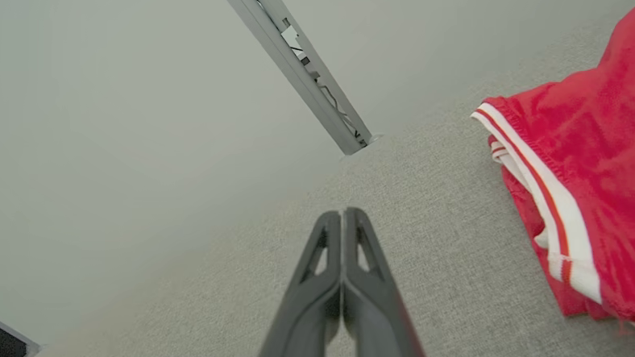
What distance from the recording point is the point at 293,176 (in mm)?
795

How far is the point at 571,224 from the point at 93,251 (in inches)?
37.74

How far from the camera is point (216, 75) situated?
0.70 metres

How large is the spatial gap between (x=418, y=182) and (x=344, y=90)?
17.15 inches

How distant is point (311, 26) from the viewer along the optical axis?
669 millimetres

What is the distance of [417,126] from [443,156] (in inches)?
3.63

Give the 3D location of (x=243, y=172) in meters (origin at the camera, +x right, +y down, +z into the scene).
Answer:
(-0.145, -0.011, 0.795)

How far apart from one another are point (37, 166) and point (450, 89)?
803 mm

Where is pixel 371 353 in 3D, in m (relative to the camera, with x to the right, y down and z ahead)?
(0.009, 0.029, 0.066)

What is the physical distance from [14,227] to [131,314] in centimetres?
58.3

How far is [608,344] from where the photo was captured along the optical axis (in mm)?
157

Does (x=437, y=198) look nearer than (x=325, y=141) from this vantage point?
Yes

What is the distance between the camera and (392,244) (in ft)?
0.91

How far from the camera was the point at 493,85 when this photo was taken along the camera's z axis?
0.39 metres

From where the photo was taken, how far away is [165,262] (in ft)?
2.98

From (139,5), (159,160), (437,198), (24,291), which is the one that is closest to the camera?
(437,198)

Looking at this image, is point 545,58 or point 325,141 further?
point 325,141

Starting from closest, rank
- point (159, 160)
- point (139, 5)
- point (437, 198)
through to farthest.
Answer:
point (437, 198), point (139, 5), point (159, 160)

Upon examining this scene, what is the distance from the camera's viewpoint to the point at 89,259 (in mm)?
911

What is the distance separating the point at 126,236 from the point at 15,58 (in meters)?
0.39

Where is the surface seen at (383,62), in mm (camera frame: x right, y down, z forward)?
(114, -202, 691)

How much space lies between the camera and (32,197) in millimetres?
836

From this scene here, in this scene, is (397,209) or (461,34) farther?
(461,34)
